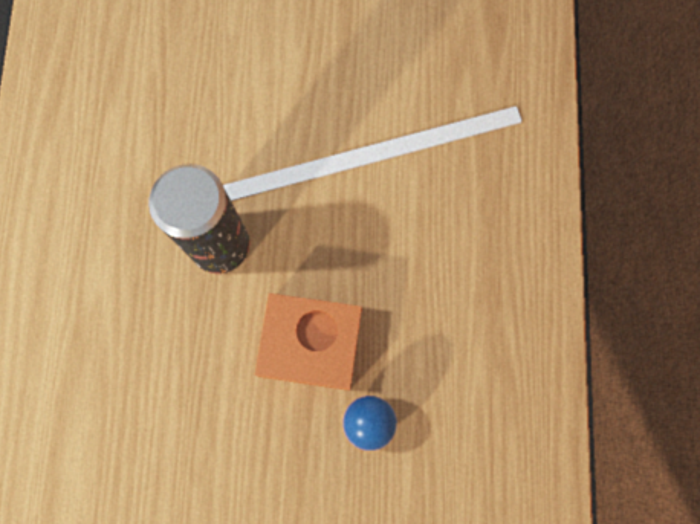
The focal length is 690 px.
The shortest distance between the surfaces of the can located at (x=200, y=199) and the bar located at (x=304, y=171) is 1.2 centimetres.
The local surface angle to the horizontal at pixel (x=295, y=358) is 0°.
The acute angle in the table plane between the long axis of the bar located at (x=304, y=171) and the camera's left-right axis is 16°.
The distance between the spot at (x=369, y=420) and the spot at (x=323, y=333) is 8.1 centimetres.
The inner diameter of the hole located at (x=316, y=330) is 3.4 centimetres.
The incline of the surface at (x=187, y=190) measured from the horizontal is 0°.
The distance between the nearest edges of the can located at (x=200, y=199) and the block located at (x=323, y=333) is 3.9 centimetres.
